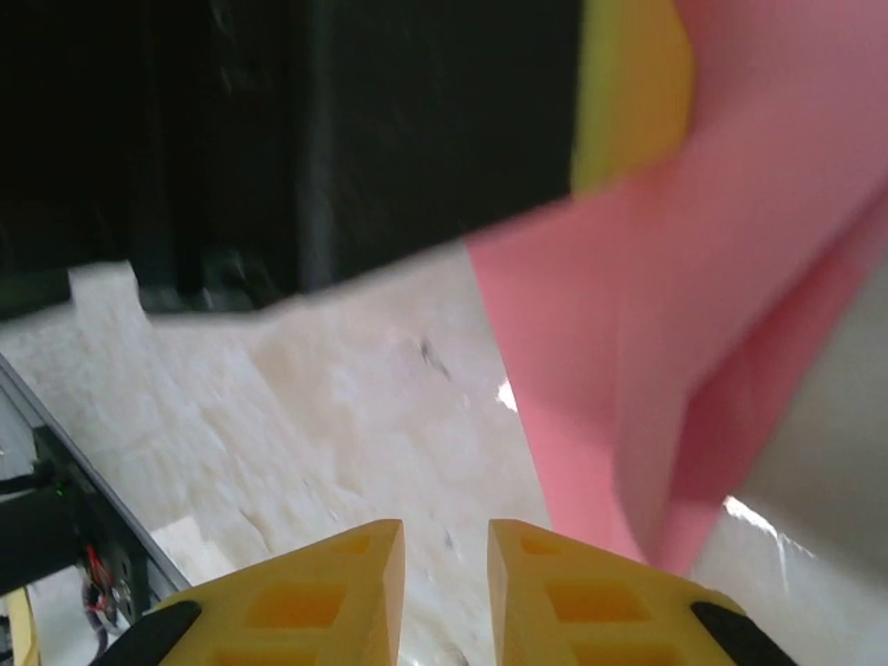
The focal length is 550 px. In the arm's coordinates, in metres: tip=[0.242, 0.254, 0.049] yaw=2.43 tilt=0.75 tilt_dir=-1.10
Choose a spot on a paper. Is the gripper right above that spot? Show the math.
Paper: at (652, 361)
Spot straight below the gripper: (563, 468)
Offset right in the image ~ 0.018 m
Offset up in the image ~ 0.028 m
Image right, in the arm's axes = (cos(yaw), sin(yaw)) = (cos(2.43), sin(2.43)) = (-0.757, 0.653)
Image up, in the arm's axes = (-sin(yaw), cos(yaw)) = (-0.653, -0.757)
Move = offset right * image right + offset up * image up = 0.018 * (-0.757, 0.653) + 0.028 * (-0.653, -0.757) = (-0.032, -0.009) m
New position = tip + move = (0.242, 0.254) + (-0.032, -0.009) = (0.210, 0.245) m
Distance to move = sqrt((-0.032)**2 + (-0.009)**2) = 0.033 m
Lined up (within 0.02 m)? 0.033 >= 0.02, so no
